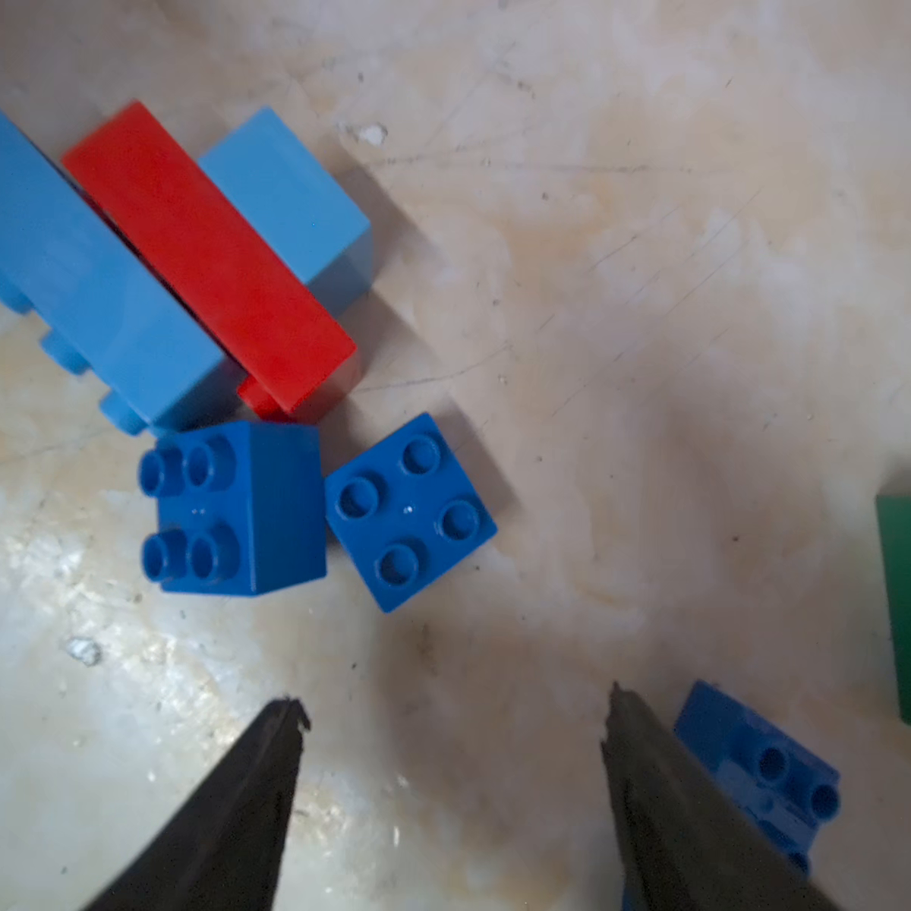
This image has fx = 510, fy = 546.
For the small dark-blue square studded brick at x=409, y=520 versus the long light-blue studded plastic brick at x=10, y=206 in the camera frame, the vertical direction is down.
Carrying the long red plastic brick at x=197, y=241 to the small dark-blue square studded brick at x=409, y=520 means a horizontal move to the right in the frame.
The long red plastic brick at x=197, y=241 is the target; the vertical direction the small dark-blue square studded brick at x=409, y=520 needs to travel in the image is up.
